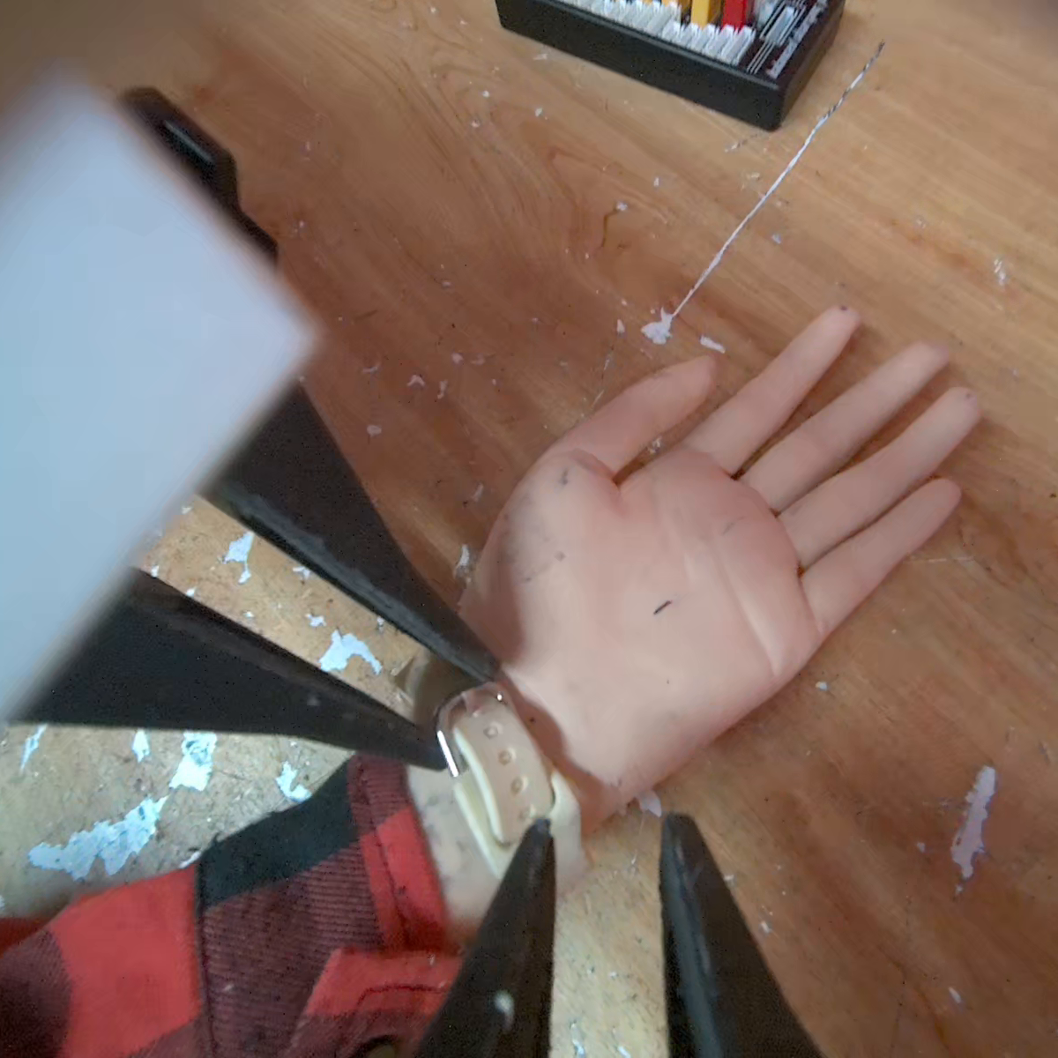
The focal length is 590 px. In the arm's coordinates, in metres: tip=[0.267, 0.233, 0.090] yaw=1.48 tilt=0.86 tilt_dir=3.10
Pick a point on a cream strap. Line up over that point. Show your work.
Cream strap: at (510, 787)
Spot straight below the gripper: (624, 823)
Offset right in the picture ≈ -0.022 m
Offset up in the picture ≈ 0.009 m
Picture right, in the arm's axes = (cos(yaw), sin(yaw)) = (cos(1.48), sin(1.48)) = (0.091, 0.996)
Picture up, in the arm's axes = (-sin(yaw), cos(yaw)) = (-0.996, 0.091)
Move = offset right × picture right + offset up × picture up = -0.022 × (0.091, 0.996) + 0.009 × (-0.996, 0.091) = (-0.011, -0.021) m
Target = tip + move = (0.267, 0.233) + (-0.011, -0.021) = (0.256, 0.212) m
Length of the move = √((-0.011)² + (-0.021)²) = 0.024 m
Lined up before the move (within 0.02 m)? 0.024 ≥ 0.02, so no
